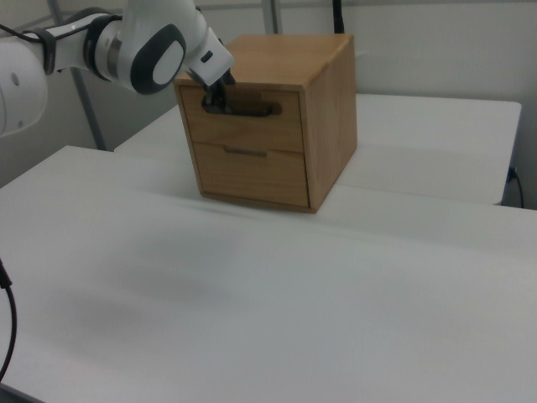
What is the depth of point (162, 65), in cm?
76.1
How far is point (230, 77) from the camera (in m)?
1.04
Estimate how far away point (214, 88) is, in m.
0.95
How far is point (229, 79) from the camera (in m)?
1.05
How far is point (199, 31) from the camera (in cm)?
81.9
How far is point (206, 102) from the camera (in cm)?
94.2
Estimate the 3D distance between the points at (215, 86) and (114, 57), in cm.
23.9
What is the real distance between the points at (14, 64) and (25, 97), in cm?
3.8
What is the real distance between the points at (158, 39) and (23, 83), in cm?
22.6
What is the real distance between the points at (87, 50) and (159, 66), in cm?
11.7
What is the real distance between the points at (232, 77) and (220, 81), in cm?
9.2
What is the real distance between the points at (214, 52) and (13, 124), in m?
0.35
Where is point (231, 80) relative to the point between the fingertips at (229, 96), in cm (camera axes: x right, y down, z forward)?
0.4, -3.4, -0.3
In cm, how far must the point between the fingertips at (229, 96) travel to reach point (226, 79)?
3.6
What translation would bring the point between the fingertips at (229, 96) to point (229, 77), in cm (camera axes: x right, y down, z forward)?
0.1, -3.7, -1.3
